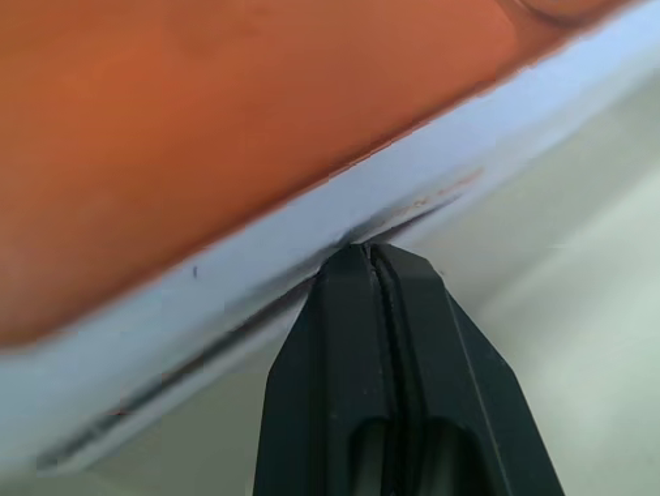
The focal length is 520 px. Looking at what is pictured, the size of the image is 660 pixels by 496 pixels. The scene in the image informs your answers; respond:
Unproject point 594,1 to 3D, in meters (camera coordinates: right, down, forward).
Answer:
(0.054, -0.050, 0.103)

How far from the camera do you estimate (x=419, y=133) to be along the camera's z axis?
0.086m

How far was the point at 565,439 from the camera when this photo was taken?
11.7cm

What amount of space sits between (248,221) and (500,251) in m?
0.076

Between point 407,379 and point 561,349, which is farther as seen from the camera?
point 561,349

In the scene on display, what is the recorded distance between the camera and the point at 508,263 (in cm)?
13.3

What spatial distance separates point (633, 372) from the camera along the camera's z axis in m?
0.125

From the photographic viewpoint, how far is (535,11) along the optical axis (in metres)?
0.103

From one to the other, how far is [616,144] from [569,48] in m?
0.062

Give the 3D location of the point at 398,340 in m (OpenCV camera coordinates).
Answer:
(0.009, 0.012, 0.068)

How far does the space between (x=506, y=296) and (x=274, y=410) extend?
8.4 centimetres

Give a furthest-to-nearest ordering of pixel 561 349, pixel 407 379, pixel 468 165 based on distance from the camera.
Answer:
pixel 561 349 > pixel 468 165 > pixel 407 379

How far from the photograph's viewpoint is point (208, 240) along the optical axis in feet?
0.274

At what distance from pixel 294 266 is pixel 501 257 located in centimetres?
7.2

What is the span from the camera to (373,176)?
0.274ft

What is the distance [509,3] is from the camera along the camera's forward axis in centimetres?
10.4

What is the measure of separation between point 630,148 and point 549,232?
38mm

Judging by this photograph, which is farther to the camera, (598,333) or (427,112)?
(598,333)

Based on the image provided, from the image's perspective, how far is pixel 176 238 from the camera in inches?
3.25

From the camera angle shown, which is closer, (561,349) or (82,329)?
(82,329)

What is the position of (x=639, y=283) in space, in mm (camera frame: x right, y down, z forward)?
(80, 9, 133)

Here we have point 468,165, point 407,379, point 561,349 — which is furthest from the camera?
point 561,349
